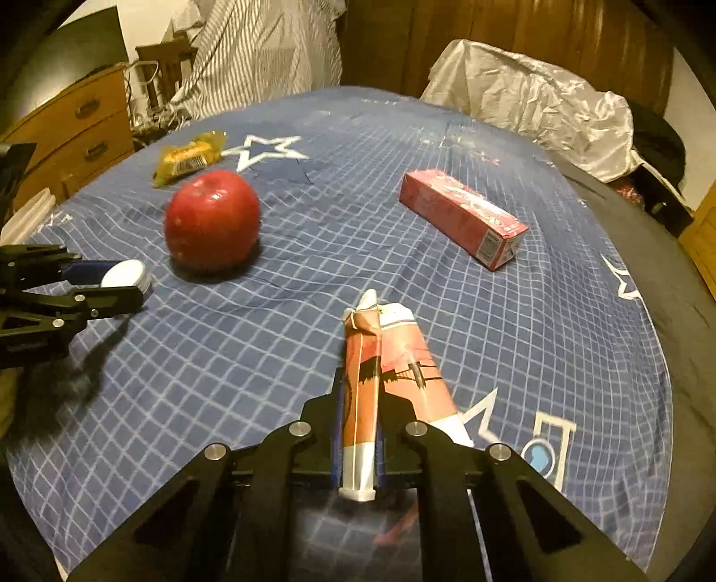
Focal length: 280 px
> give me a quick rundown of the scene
A black gripper is holding a crumpled orange and white package over a bed covered with a blue checked sheet. A red apple-like fruit, a yellow wrapped packet and a red and pink box lie on the sheet, and another black gripper reaches in from the left with a white-capped item. Wooden furniture and draped fabric are in the background.
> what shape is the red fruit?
It's round, roughly a sphere.
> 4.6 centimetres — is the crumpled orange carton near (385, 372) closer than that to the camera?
no
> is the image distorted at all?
Yes, it has a wide-angle fisheye look with curved edges and dark corners.
